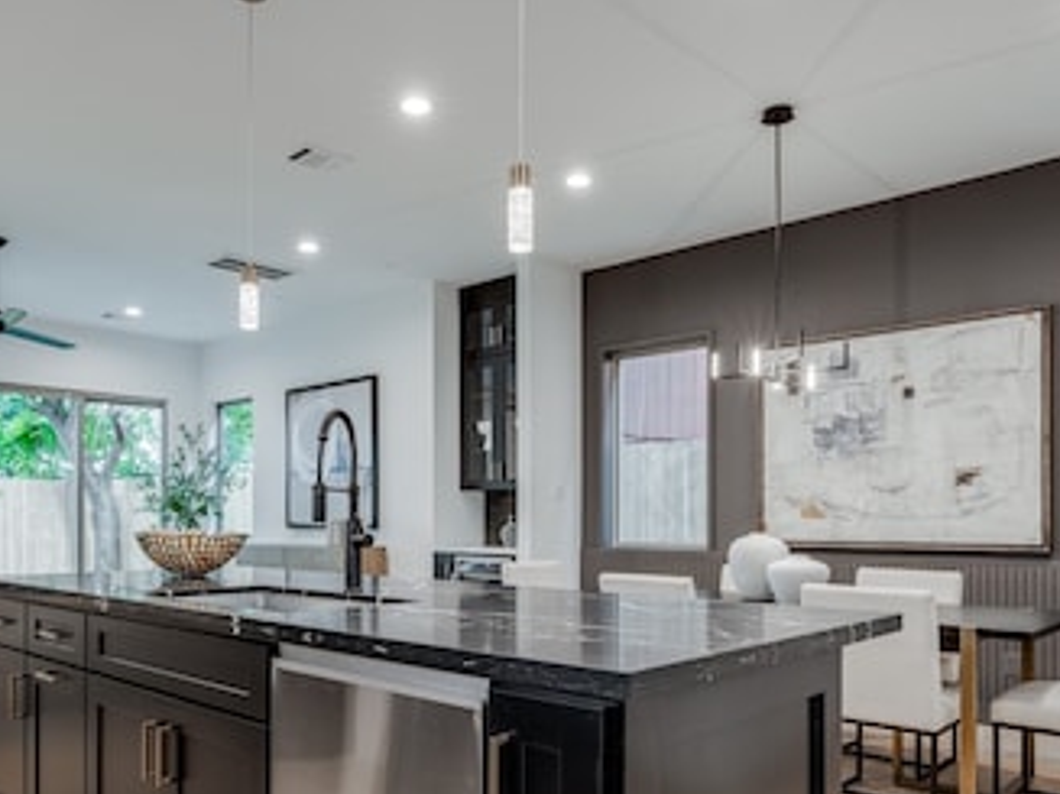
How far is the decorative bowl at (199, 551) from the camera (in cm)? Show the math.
Edges: (134, 538), (247, 540)
True size ≈ 33.5 cm
Size in pixels = √((247 − 134)² + (540 − 538)²) = 113 px
Focal length ≈ 930 px
Depth = focal length × true size ÷ size in pixels = 930 × 33.5 ÷ 113 = 275.7 cm
